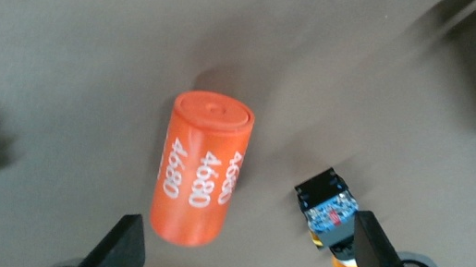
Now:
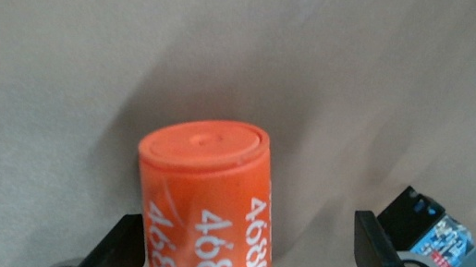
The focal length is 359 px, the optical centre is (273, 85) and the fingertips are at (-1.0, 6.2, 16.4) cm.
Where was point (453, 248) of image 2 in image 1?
[344, 211]
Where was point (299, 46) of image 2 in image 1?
[288, 62]
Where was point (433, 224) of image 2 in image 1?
[337, 193]
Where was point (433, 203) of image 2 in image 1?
[341, 182]
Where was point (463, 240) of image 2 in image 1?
[352, 208]
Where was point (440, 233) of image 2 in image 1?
[340, 200]
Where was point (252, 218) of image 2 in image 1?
[232, 163]
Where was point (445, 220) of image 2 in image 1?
[345, 193]
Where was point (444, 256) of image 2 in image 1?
[337, 214]
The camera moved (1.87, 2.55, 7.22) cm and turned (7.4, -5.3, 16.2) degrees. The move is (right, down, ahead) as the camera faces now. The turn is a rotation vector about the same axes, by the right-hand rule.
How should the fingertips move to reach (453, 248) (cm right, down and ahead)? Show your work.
In image 1: (344, 211)
Lens distortion: small
With the camera's turn undone = (344, 211) rotated by (-7.4, 5.3, -16.2) degrees = (426, 237)
Disparity in x = 426 − 453 = -27 px
Pixels from centre = 426 − 273 = 153 px
Depth = (focal length × move right − pixels from centre × move ahead) ÷ disparity = (359 × 1.87 − 153 × 7.22) ÷ (-27) = (671.33 − 1104.66) ÷ (-27) = -433.33 ÷ (-27) = 16.0 cm
Right of the camera = (x − centre x) × depth ÷ focal length = (453 − 273) × 16.0 ÷ 359 = 8.0 cm
Down from the camera = (y − centre y) × depth ÷ focal length = (248 − 85) × 16.0 ÷ 359 = 7.3 cm
From the fingertips = (right, down, depth) − fingertips = (8.0, 7.3, 16.0) − (-1.0, 6.2, 16.4) = (9.0, 1.1, -0.4) cm
Would closing now pinch that exact spot? no
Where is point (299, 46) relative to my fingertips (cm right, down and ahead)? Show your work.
In image 1: (288, 62)
Lens distortion: small
With the camera's turn undone = (288, 62) rotated by (-7.4, 5.3, -16.2) degrees = (321, 100)
Disparity in y = 100 − 46 = 54 px
Pixels from centre = 100 − 85 = 15 px
Depth = (focal length × move down − pixels from centre × move ahead) ÷ disparity = (359 × 2.55 − 15 × 7.22) ÷ 54 = (915.45 − 108.3) ÷ 54 = 807.15 ÷ 54 = 14.9 cm
Right of the camera = (x − centre x) × depth ÷ focal length = (299 − 273) × 14.9 ÷ 359 = 1.1 cm
Down from the camera = (y − centre y) × depth ÷ focal length = (46 − 85) × 14.9 ÷ 359 = -1.6 cm
From the fingertips = (right, down, depth) − fingertips = (1.1, -1.6, 14.9) − (-1.0, 6.2, 16.4) = (2.1, -7.8, -1.5) cm
Would closing now pinch that exact spot? no
